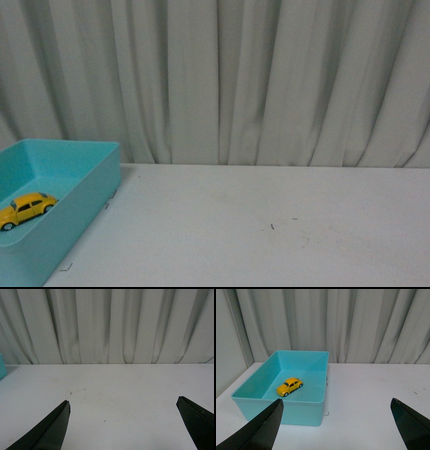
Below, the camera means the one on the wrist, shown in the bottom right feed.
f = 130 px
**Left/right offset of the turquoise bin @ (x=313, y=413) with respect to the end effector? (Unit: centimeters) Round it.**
left: 3

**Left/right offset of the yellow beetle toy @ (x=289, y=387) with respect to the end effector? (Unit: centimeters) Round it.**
left: 12

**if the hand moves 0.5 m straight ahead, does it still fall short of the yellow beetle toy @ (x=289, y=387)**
no

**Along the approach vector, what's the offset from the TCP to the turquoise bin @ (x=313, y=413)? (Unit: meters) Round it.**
0.17

